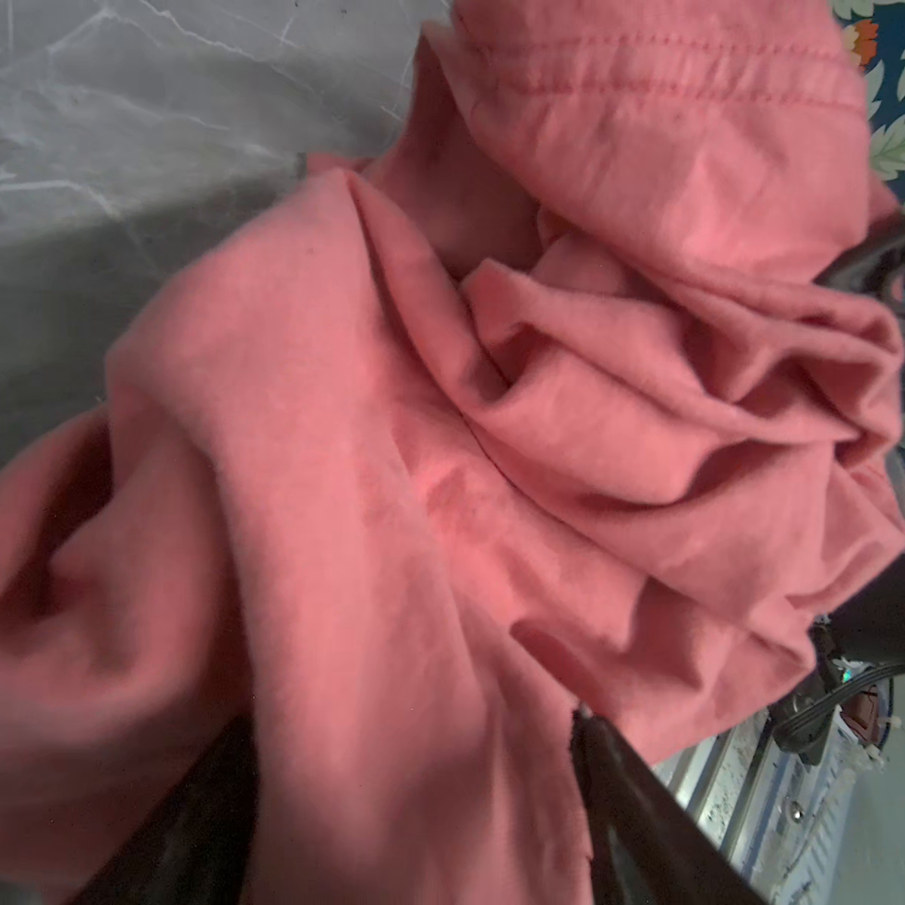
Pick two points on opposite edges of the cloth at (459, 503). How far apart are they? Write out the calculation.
Actual span ≈ 15.0 cm
Endpoints: (213, 252), (692, 740)
Span in the image = √((692 - 213)² + (740 - 252)²) = 684 px
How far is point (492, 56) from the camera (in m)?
0.103
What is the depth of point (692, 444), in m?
0.112
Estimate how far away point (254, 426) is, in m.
0.078
